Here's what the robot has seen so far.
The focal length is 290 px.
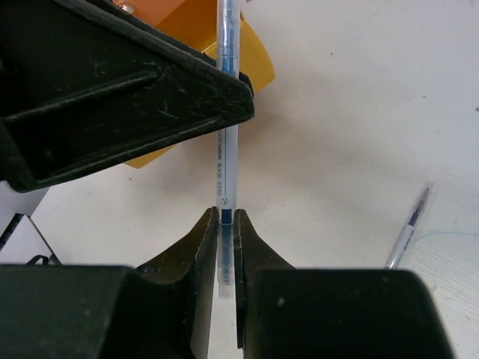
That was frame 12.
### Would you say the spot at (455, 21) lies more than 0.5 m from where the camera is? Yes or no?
no

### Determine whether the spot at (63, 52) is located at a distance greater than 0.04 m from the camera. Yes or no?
yes

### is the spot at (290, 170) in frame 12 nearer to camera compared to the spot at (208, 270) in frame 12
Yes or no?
no

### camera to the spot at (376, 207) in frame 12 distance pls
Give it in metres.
0.323

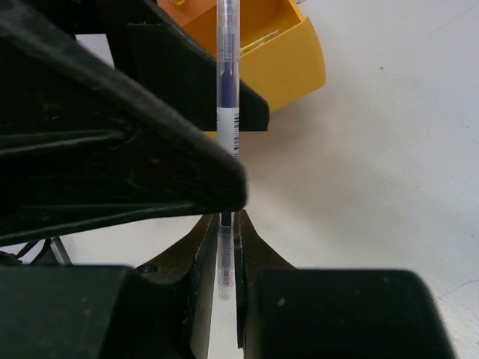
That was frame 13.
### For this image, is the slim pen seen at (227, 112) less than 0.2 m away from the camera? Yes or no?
yes

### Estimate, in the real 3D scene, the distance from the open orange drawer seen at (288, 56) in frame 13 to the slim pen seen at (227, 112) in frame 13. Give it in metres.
0.180

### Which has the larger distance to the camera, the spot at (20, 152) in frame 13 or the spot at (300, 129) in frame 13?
spot at (300, 129) in frame 13

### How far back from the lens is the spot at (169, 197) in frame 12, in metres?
0.487

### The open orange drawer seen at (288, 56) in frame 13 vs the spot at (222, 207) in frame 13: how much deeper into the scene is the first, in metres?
0.194

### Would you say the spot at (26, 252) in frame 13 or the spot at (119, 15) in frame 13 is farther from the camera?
spot at (26, 252) in frame 13

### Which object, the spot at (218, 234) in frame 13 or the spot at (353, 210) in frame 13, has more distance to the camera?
spot at (353, 210) in frame 13

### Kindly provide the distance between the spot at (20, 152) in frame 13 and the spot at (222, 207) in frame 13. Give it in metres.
0.056

